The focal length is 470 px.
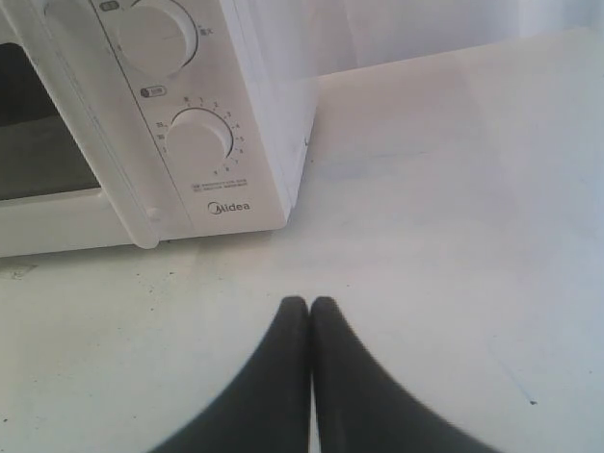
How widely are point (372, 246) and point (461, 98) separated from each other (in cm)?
27.7

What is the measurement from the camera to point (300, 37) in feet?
1.64

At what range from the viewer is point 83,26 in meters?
0.29

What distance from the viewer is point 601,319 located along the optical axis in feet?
0.94

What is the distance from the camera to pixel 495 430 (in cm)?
24.9

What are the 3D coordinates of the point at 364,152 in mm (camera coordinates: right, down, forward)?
(67, -79, 503)

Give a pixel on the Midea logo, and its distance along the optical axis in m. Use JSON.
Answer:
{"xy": [227, 207], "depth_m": 0.390}

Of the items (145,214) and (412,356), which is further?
(145,214)

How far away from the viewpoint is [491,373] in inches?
10.78

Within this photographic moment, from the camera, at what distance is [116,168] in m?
0.36

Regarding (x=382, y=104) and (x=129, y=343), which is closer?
(x=129, y=343)

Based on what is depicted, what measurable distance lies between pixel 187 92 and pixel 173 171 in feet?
0.23

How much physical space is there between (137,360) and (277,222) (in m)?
0.15

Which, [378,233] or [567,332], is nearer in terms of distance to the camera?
[567,332]

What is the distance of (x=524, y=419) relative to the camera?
0.820 feet

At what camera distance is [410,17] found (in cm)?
69.7

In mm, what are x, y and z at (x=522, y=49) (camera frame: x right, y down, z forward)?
(298, -240, 639)

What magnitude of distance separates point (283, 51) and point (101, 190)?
0.655 ft
